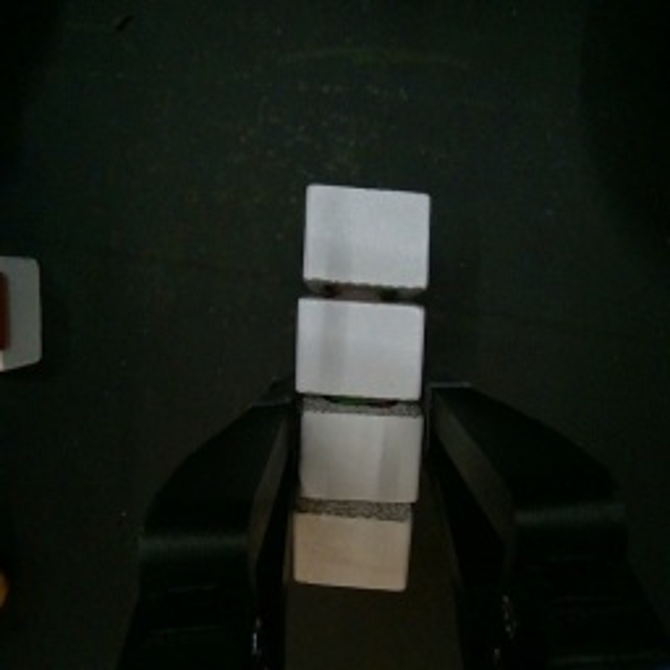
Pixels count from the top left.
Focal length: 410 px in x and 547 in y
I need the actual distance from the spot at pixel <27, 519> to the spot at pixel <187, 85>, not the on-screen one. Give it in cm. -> 20cm
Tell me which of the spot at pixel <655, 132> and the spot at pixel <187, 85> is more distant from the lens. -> the spot at pixel <187, 85>
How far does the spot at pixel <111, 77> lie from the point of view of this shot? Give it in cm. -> 20cm
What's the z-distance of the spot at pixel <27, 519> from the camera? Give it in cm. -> 23cm
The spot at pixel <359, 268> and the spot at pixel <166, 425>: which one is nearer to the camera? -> the spot at pixel <359, 268>
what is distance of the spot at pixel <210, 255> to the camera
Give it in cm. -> 20cm
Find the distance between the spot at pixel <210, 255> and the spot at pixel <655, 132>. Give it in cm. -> 19cm
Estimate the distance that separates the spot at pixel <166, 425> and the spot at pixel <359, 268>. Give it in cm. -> 14cm
